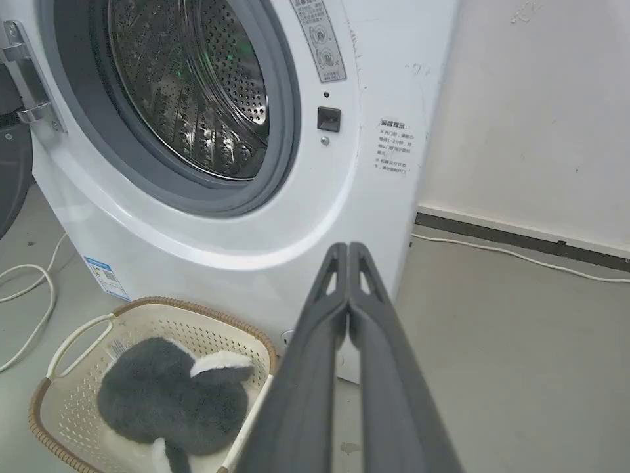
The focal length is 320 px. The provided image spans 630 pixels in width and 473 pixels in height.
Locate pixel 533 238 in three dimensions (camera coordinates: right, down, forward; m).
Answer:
(0.591, 0.004, 0.822)

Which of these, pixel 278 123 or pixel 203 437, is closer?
pixel 278 123

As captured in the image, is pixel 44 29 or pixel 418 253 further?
pixel 418 253

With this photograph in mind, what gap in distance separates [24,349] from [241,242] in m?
0.560

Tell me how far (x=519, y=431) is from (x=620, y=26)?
0.763 m

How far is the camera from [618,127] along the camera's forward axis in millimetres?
614

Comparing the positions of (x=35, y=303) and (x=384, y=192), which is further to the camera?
(x=35, y=303)

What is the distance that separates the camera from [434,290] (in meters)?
0.765

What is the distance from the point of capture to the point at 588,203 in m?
0.722

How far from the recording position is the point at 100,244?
0.602 metres

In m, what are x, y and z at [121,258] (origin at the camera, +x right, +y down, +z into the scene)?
(-0.350, 0.039, 0.606)

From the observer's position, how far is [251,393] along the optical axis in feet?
1.746

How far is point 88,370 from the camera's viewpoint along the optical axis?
514 millimetres

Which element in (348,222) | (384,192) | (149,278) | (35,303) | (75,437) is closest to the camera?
(384,192)

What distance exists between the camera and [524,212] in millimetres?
801

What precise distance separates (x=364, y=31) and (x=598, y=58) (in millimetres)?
647

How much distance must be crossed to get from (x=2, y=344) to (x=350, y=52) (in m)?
0.876

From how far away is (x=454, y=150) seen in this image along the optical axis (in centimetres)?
78.5

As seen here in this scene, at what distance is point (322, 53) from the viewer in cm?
27.5

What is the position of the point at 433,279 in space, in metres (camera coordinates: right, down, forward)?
(0.299, 0.108, 0.791)

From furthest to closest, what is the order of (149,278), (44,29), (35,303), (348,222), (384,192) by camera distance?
(35,303)
(149,278)
(44,29)
(348,222)
(384,192)

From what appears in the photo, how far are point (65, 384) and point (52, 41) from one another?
1.500ft

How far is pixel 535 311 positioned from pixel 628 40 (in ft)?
1.901
